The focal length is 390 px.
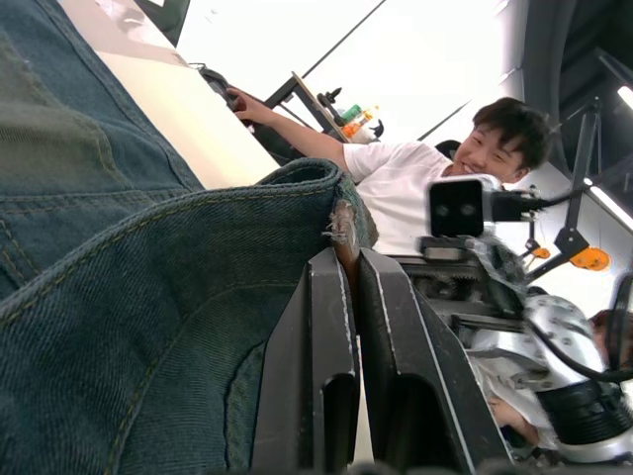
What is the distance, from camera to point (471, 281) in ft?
0.724

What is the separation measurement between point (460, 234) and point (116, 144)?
0.744 feet

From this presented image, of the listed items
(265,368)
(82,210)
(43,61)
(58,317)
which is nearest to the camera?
(265,368)

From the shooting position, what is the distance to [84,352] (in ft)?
0.306

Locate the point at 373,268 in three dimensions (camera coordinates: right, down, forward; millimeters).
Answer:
(13, 7, 82)

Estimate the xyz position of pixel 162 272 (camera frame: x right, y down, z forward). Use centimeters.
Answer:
(-4.2, 1.1, 11.0)

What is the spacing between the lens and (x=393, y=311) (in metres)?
0.070

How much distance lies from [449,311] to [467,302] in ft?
0.045

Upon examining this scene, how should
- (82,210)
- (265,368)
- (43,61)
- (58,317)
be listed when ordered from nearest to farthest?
(265,368), (58,317), (82,210), (43,61)

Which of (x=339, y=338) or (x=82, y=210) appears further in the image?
(x=82, y=210)

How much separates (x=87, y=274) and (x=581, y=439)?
0.324 m

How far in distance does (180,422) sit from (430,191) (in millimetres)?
221

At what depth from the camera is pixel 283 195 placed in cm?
10.6

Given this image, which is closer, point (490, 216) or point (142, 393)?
point (142, 393)

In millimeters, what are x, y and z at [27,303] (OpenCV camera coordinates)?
(-60, 15, 81)

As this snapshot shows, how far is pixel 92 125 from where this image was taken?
0.230m

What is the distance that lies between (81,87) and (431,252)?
248mm

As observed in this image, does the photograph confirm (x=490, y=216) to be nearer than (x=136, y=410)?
No

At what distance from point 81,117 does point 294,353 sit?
227mm

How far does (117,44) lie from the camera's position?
1.187 feet

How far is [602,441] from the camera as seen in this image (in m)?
0.257

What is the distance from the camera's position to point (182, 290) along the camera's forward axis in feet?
0.385

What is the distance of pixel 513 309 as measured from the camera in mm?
214
